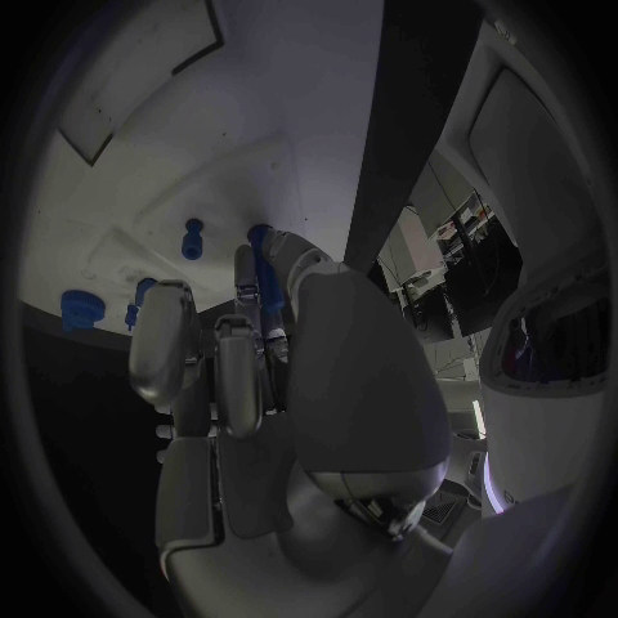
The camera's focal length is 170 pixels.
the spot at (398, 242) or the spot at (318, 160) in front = The spot at (318, 160).
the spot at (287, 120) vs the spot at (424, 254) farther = The spot at (424, 254).
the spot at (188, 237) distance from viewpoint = 9.0 cm.
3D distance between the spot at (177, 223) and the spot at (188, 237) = 1.6 cm.
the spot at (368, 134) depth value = 8.5 cm.
